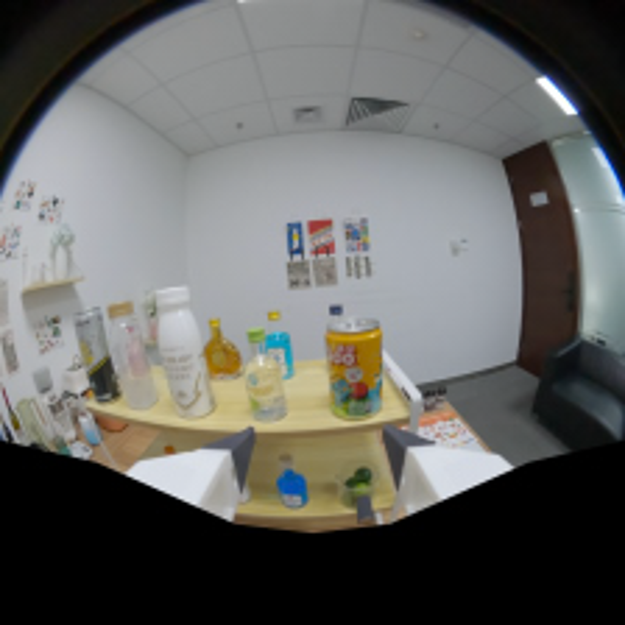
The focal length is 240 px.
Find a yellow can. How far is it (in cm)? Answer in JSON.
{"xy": [355, 369], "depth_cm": 21.4}
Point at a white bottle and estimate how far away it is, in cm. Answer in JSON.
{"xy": [182, 355], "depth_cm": 22.7}
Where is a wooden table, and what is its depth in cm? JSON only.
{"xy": [299, 414], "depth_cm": 24.8}
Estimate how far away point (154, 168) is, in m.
1.327
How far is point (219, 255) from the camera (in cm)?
198.7
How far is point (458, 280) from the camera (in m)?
2.017
